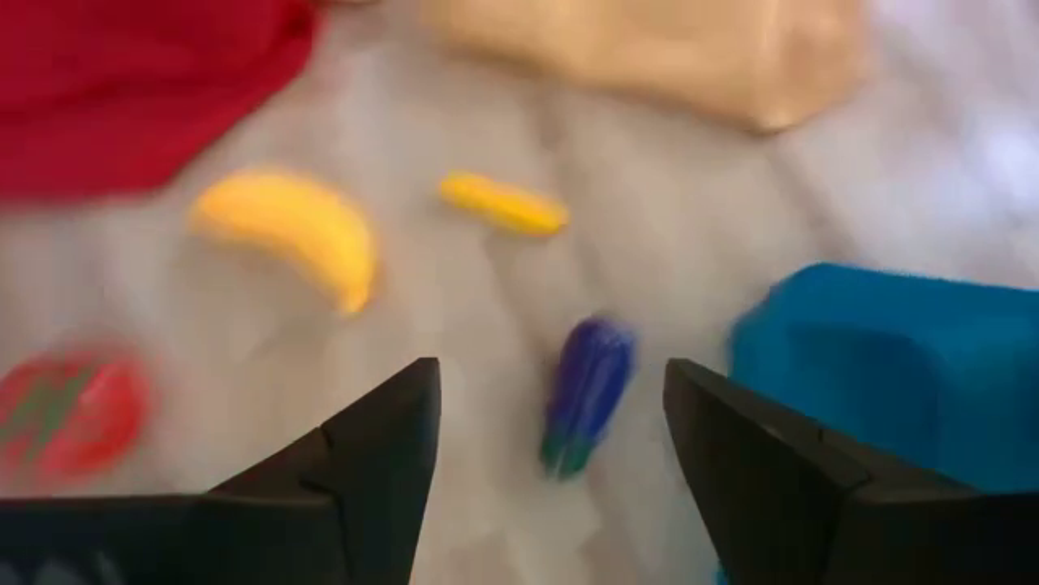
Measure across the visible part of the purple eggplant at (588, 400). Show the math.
True size ≈ 3.1 cm
Opposite edges: (554, 384), (612, 412)
Size in pixels = √((612 − 554)² + (412 − 384)²) = 64 px
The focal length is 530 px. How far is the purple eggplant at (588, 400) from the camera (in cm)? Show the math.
Depth = focal length × true size / size in pixels = 530 × 3.1 / 64 = 25.7 cm
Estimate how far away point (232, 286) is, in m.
0.271
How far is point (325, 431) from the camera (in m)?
0.072
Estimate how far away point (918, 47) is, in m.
0.310
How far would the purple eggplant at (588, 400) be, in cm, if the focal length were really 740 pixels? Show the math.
Depth = focal length × true size / size in pixels = 740 × 3.1 / 64 = 35.8 cm
